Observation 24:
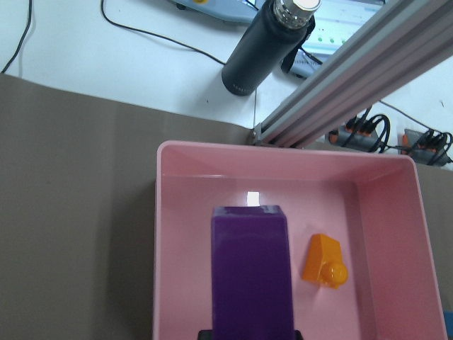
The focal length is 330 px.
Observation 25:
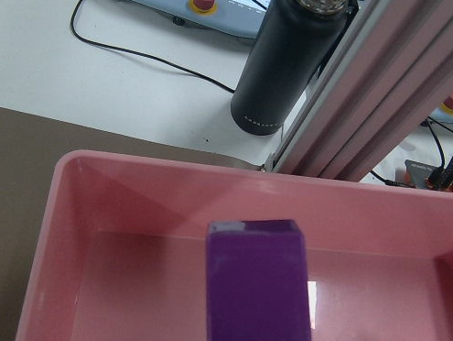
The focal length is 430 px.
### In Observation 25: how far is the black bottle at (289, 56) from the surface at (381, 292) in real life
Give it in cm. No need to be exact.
Approx. 22cm.

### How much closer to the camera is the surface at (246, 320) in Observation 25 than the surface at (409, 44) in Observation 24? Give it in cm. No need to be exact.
11cm.

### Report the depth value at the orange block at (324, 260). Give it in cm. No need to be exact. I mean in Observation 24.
Approx. 41cm.

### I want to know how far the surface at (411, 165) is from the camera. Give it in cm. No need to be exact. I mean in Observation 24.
Approx. 42cm.

